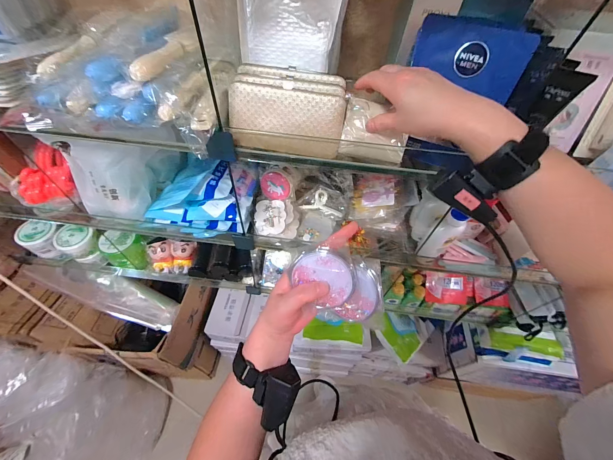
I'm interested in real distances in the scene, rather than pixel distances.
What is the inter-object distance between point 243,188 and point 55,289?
32.42 inches

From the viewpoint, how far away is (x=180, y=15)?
1.507 ft

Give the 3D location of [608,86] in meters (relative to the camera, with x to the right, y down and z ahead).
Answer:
(0.420, -0.199, 0.375)

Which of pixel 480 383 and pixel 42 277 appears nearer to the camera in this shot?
pixel 42 277

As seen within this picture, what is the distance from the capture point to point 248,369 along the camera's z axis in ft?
1.05

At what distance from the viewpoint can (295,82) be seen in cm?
35.4

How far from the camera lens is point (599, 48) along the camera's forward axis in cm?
35.2

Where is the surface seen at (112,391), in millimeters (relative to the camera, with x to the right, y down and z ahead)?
(-689, 573, 958)

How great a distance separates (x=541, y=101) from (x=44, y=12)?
75.5 cm

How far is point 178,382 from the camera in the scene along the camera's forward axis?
1280 millimetres

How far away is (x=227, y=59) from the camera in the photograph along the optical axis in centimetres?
41.9

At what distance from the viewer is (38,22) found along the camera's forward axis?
0.45 metres

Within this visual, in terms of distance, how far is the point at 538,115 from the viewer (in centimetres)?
30.4

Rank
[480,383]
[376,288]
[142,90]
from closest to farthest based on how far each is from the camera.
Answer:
1. [376,288]
2. [142,90]
3. [480,383]

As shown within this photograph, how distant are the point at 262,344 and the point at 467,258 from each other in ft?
1.47

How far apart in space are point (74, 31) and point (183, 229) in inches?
14.03

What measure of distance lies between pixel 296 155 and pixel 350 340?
27.79 inches

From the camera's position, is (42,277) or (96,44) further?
(42,277)

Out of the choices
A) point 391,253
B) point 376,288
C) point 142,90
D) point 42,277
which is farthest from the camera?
point 42,277

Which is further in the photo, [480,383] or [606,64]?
[480,383]

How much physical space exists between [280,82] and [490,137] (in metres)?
0.26

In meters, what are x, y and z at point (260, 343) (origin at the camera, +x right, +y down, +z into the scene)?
(-0.055, 0.136, 0.322)

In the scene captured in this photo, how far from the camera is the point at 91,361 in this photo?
92.8 cm
